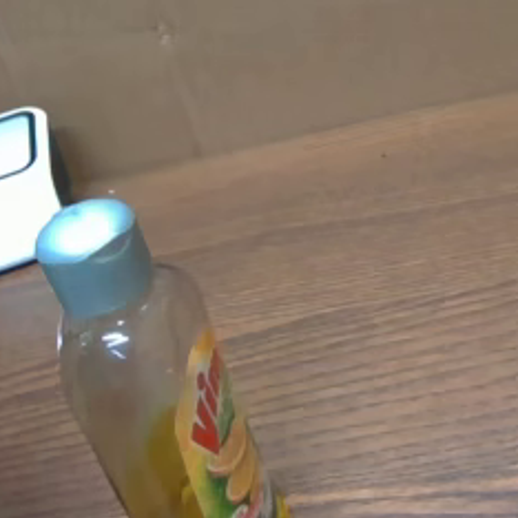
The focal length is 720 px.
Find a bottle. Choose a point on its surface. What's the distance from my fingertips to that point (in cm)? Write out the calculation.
Where the fingertips would meet: pixel (295, 420), depth ≈ 9.5 cm
Bottle: pixel (149, 390), depth ≈ 22.0 cm
Forward = object depth − fingertip depth = 22.0 − 9.5 = 12.5 cm
Right of the fingertips ≈ -4.5 cm
Down from the fingertips ≈ 3.7 cm
Straight-line distance = √(forward² + right² + down²) = √(12.5² + (-4.5)² + 3.7²) = 13.8 cm
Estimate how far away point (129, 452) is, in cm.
22.6
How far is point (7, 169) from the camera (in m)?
0.55
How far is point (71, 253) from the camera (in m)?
0.21
